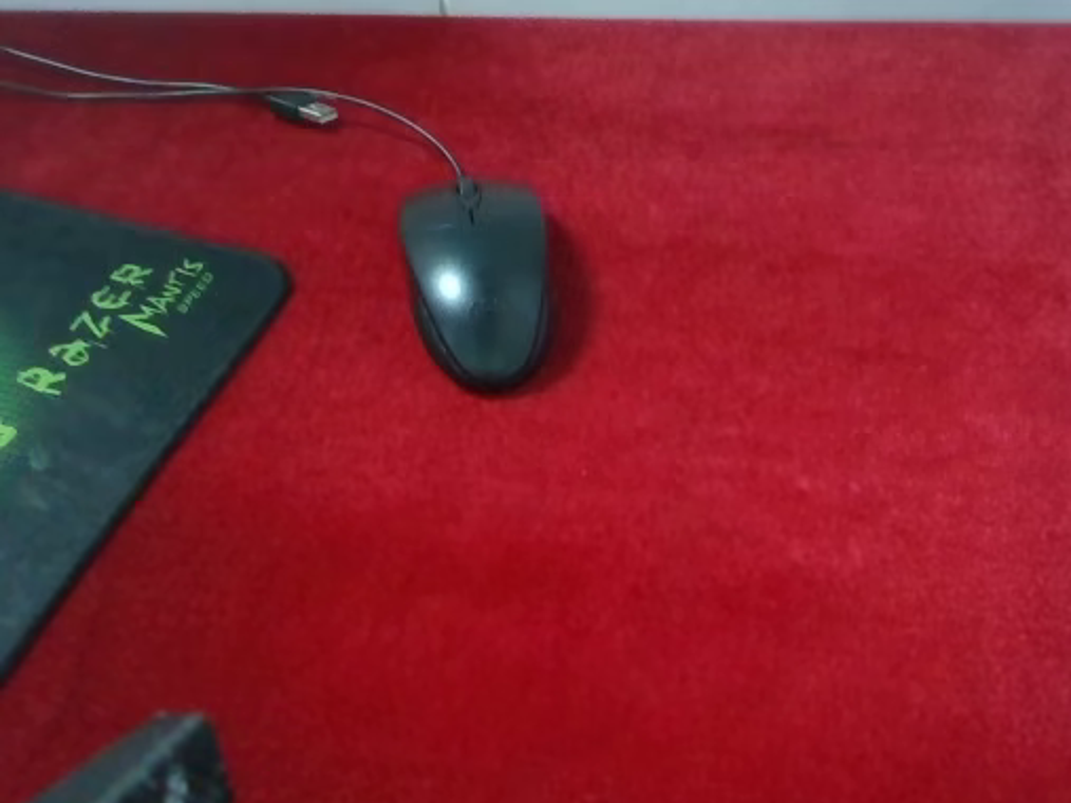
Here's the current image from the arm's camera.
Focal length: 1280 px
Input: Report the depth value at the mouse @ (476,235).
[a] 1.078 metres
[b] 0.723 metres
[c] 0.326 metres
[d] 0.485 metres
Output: d
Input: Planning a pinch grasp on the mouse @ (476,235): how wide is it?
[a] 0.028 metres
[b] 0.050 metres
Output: b
